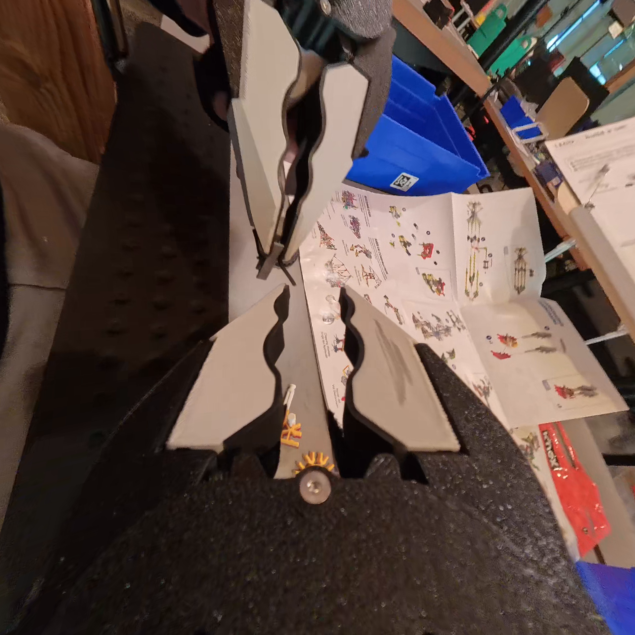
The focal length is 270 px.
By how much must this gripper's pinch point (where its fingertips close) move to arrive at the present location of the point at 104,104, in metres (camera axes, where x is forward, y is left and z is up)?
(0.436, 0.470, 0.456)

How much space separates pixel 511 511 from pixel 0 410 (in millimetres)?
312

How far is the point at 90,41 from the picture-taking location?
1.607 ft

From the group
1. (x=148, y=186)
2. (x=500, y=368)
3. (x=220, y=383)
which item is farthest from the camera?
(x=500, y=368)

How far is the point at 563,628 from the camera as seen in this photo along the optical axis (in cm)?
3.7

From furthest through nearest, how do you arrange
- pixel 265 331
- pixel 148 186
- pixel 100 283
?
pixel 148 186, pixel 100 283, pixel 265 331

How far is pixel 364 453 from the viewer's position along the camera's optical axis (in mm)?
76

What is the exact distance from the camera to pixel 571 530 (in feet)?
1.16

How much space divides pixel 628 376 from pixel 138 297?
62.01 inches

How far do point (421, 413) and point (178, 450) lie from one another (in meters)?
0.06

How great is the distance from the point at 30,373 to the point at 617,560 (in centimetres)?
75.5

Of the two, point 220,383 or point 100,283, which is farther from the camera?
point 100,283

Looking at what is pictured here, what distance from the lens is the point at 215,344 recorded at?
9.3 centimetres

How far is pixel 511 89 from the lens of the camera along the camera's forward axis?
203.5 cm

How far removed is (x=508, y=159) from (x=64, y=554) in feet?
8.63

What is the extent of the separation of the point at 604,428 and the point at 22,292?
3630 millimetres

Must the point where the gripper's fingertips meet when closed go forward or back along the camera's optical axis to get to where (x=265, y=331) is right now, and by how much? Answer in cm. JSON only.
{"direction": "back", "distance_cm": 5.3}

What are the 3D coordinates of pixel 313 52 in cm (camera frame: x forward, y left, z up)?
(14.0, 0.2, 13.9)

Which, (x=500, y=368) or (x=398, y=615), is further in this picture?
(x=500, y=368)

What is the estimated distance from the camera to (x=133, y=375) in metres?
0.17

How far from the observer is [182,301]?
0.20 meters

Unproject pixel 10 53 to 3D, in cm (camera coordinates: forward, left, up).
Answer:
(49.1, 56.7, 48.6)

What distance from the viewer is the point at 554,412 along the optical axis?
35.3cm

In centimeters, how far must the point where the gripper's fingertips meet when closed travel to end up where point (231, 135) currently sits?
8.6

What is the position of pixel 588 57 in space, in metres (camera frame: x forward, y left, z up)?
(4.225, -4.299, 4.131)

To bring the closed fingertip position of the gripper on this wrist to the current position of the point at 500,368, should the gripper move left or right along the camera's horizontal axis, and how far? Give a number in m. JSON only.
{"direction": "right", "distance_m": 0.265}

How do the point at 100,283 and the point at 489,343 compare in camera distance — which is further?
the point at 489,343
